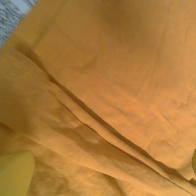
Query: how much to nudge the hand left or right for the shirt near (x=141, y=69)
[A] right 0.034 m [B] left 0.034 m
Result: [A]
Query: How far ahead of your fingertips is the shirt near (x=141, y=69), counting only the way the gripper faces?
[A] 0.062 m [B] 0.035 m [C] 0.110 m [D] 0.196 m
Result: [C]
